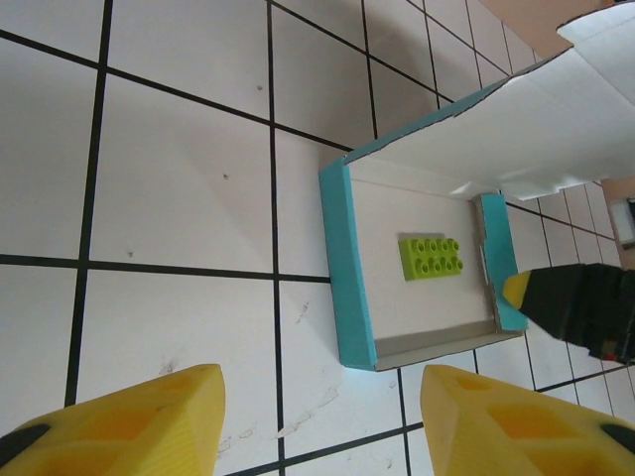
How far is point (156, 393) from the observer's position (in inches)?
2.96

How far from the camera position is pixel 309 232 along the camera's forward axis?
254 millimetres

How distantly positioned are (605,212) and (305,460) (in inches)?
28.00

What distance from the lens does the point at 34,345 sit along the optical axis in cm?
15.4

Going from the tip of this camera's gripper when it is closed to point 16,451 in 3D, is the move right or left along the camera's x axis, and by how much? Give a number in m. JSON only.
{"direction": "left", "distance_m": 0.045}

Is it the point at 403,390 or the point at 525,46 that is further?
the point at 525,46

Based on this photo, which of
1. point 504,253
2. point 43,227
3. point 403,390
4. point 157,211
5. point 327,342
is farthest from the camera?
point 504,253

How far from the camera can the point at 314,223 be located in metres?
0.258

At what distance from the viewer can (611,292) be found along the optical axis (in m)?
0.274

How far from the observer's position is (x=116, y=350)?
171 mm

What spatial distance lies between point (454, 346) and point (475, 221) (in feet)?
0.434

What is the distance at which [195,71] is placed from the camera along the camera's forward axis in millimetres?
229

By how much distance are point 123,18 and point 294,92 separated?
4.38 inches

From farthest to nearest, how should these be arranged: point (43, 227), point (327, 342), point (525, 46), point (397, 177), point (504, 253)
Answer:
point (525, 46) > point (504, 253) > point (397, 177) > point (327, 342) > point (43, 227)

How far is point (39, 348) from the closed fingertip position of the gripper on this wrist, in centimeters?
12.7

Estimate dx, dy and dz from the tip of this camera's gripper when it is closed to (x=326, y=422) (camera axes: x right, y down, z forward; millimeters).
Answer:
(5, 73, 136)

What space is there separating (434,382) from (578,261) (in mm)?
574

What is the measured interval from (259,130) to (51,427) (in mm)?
210

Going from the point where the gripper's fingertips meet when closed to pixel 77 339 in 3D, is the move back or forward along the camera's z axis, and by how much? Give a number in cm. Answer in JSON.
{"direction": "forward", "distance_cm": 7.0}

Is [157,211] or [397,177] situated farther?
[397,177]

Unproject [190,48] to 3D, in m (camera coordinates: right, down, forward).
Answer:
(-0.074, -0.114, 0.230)

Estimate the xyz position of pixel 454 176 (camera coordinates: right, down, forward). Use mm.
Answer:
(112, -52, 315)

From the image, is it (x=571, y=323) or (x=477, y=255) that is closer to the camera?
(x=571, y=323)

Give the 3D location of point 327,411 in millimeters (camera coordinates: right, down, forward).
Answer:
(7, 101, 232)

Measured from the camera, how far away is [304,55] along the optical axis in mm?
289

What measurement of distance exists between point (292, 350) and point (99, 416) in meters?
0.163

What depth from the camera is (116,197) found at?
18.6cm
